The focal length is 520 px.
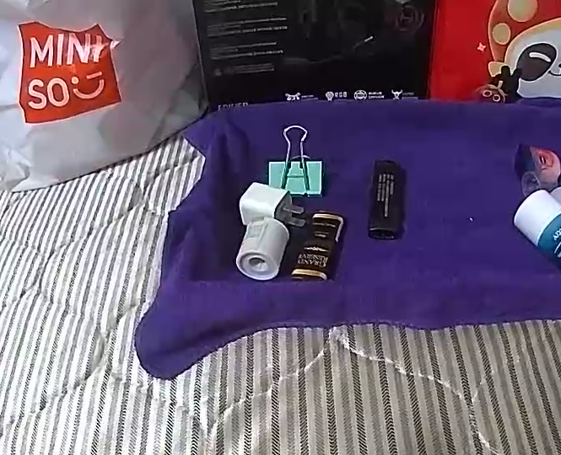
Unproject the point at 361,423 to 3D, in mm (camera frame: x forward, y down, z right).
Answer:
(269, 108, 44)

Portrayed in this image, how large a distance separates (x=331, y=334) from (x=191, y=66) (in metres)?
0.29

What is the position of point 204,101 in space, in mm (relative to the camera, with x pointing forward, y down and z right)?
(503, -126, -77)

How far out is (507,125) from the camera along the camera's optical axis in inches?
16.70

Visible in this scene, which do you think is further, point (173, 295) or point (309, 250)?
point (309, 250)

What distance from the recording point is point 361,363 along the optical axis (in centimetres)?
29.7

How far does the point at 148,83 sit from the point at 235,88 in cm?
8.7

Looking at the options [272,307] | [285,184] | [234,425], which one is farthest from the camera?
[285,184]

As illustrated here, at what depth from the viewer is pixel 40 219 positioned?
1.440 ft

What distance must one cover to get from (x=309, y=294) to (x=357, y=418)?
0.08 metres

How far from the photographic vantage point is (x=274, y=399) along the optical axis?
287 mm

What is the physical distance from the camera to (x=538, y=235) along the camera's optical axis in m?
0.32

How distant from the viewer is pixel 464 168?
41.2 cm

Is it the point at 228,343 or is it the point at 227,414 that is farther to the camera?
the point at 228,343

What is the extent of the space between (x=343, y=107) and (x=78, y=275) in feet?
0.84

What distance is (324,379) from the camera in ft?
0.96

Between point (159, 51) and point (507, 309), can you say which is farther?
point (159, 51)

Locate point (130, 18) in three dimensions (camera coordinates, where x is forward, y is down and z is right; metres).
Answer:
(0.368, -0.164, -0.119)

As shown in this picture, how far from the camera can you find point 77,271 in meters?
0.38

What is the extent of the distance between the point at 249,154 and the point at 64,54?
0.18m

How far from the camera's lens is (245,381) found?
0.978 ft

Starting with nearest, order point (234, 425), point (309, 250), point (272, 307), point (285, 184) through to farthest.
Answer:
point (234, 425), point (272, 307), point (309, 250), point (285, 184)

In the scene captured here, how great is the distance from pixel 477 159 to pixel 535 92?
0.341 feet
